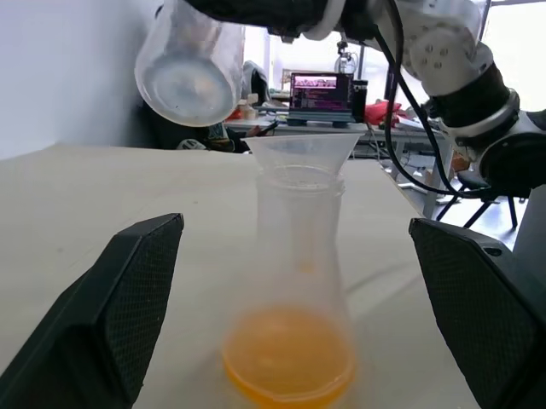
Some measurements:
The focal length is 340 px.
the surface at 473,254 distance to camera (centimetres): 7.3
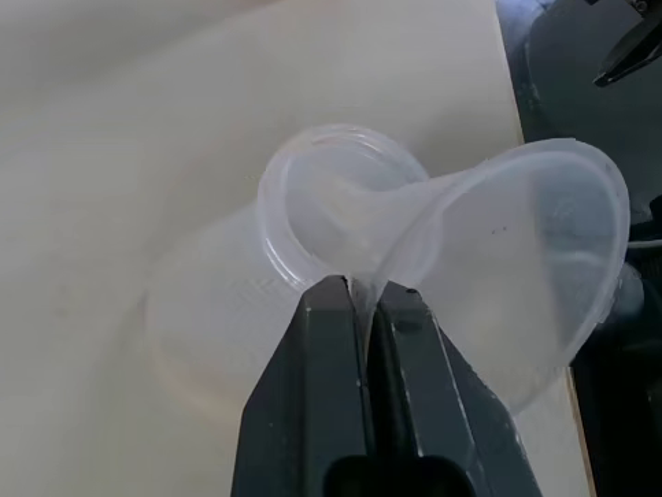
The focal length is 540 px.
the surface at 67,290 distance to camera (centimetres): 21.9
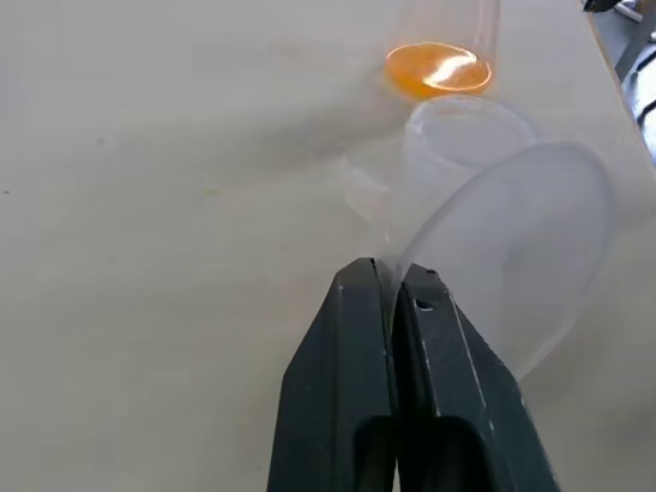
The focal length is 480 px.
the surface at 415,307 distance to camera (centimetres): 7.4
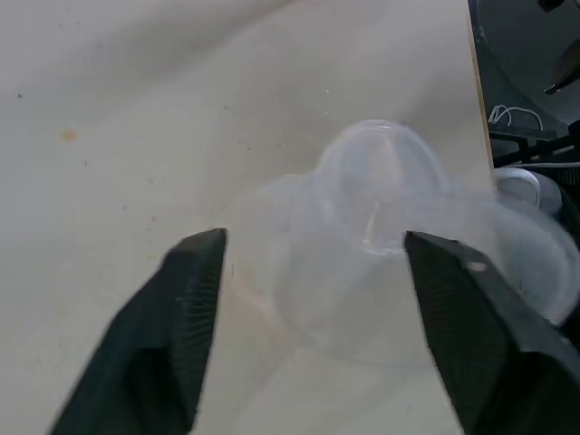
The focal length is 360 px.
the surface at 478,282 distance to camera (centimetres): 6.8
